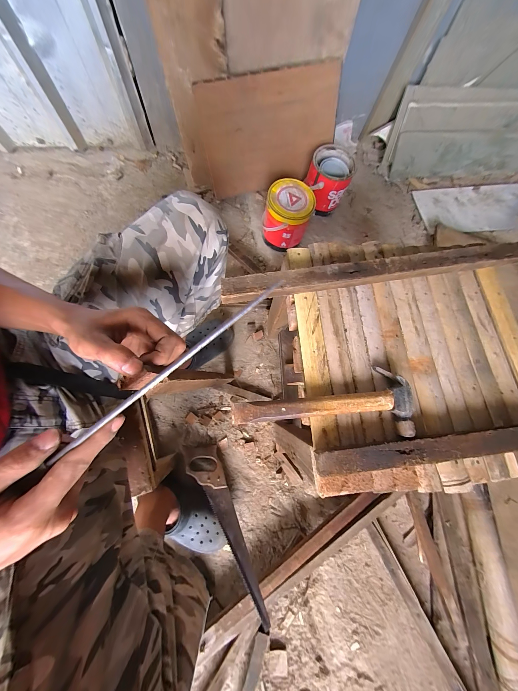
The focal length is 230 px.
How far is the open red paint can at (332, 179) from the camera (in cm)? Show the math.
Edge pixels: (340, 146), (316, 214)
Real span ≈ 27.4 cm
Apparent span = sqrt((340 - 316)^2 + (214 - 146)^2) = 72 px
Depth = focal length * real span / apparent span = 230 * 27.4 / 72 = 87.5 cm
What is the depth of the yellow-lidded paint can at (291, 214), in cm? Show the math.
Edge pixels: (285, 178), (285, 251)
Real span ≈ 24.5 cm
Apparent span = 251 - 178 = 73 px
Depth = focal length * real span / apparent span = 230 * 24.5 / 73 = 77.2 cm
